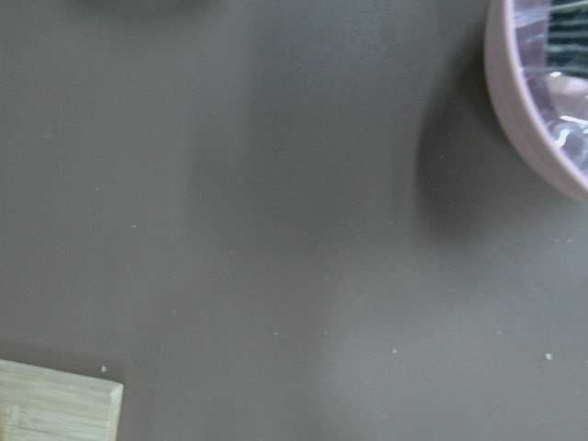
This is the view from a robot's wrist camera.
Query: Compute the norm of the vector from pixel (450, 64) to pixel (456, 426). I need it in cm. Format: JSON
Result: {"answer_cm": 23.6}
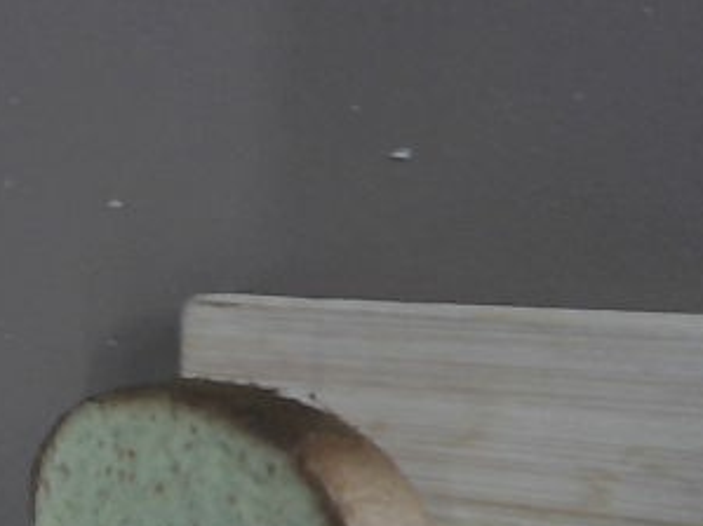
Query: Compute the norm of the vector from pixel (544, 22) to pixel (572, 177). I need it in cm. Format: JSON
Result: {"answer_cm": 3.3}
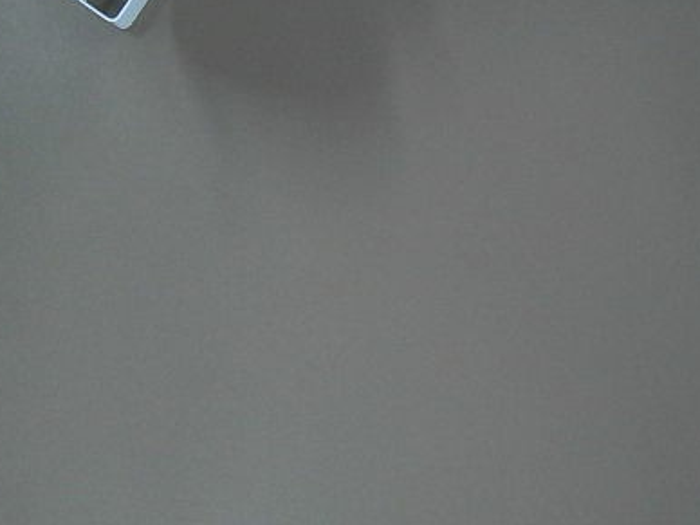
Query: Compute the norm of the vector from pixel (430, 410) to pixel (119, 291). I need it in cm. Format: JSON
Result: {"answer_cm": 18.0}
